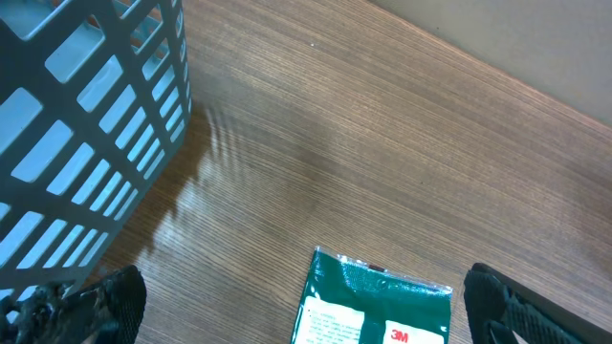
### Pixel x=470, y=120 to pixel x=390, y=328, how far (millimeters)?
259 mm.

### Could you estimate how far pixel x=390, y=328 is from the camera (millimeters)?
266 mm.

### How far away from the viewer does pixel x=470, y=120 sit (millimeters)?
375 mm.

